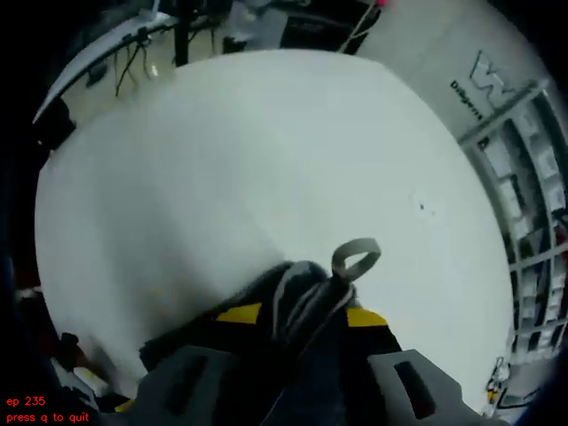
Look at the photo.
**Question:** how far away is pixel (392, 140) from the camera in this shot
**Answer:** 11.8 inches

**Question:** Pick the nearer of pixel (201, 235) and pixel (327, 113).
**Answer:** pixel (201, 235)

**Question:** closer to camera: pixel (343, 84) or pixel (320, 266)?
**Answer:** pixel (320, 266)

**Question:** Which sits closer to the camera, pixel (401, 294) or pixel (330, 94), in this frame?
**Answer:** pixel (401, 294)

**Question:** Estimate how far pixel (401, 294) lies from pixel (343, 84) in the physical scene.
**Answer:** 16.4 inches

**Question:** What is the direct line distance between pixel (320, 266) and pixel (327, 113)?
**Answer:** 9.1 inches

